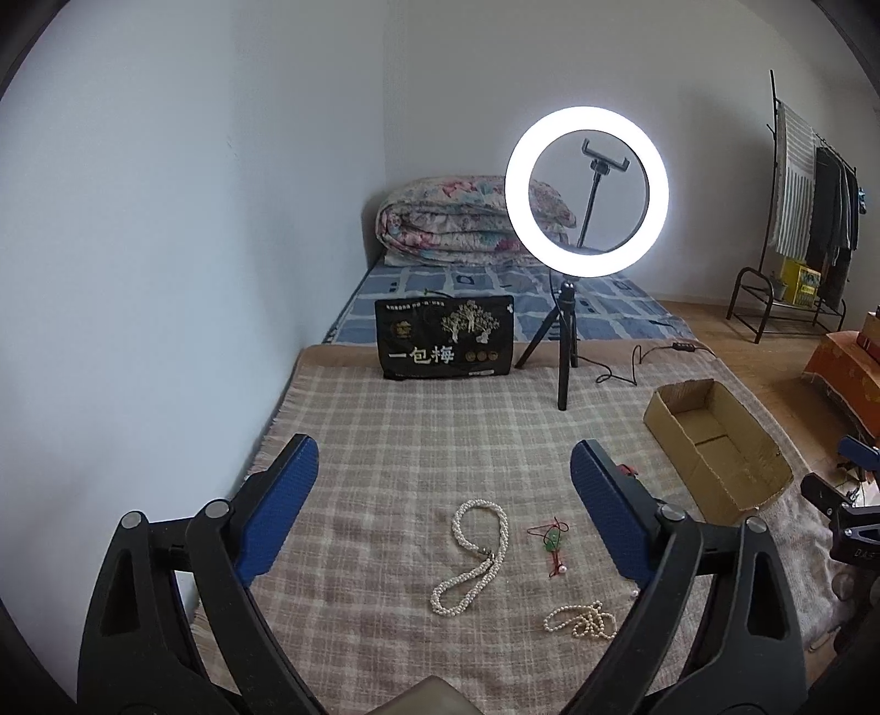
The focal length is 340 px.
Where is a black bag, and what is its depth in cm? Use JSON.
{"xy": [432, 336], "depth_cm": 58.1}
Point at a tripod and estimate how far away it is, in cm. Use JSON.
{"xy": [564, 311], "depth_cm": 52.8}
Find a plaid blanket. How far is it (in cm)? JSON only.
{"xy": [344, 597], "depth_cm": 27.2}
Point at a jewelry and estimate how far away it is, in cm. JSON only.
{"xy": [487, 569], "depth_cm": 30.5}
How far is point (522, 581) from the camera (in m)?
0.288
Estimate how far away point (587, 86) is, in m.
1.213
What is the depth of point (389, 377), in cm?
61.0
